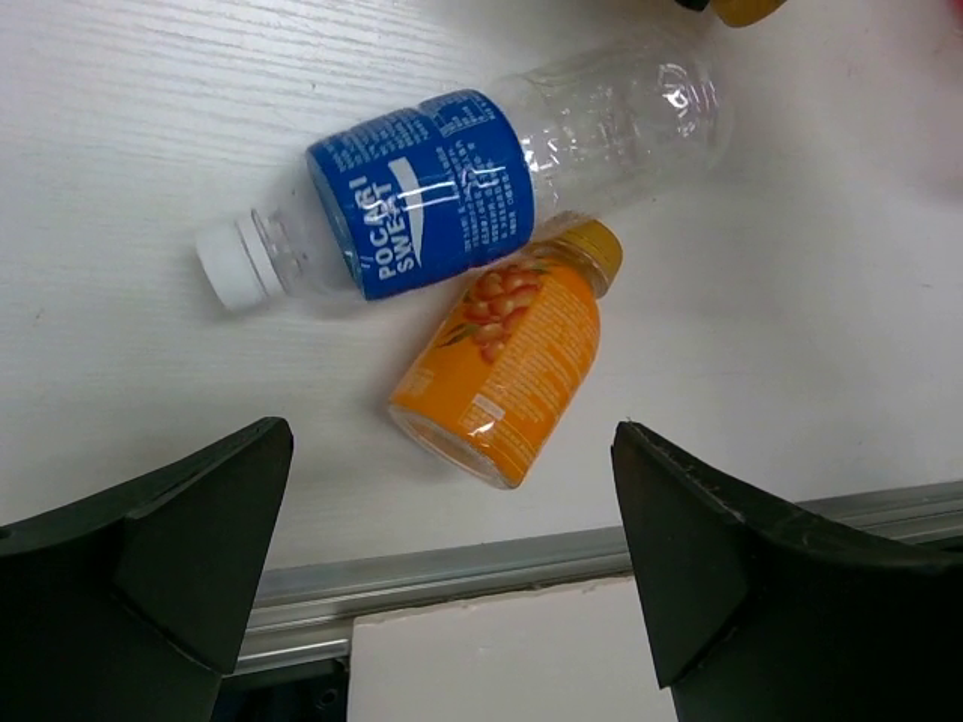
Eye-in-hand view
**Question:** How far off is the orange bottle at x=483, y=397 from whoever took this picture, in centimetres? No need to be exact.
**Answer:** 21 centimetres

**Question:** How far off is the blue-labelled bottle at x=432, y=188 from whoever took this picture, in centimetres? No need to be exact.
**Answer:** 19 centimetres

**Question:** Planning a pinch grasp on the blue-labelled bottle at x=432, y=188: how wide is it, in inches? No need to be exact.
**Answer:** 2 inches

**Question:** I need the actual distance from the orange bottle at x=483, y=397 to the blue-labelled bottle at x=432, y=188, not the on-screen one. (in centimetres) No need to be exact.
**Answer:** 7 centimetres

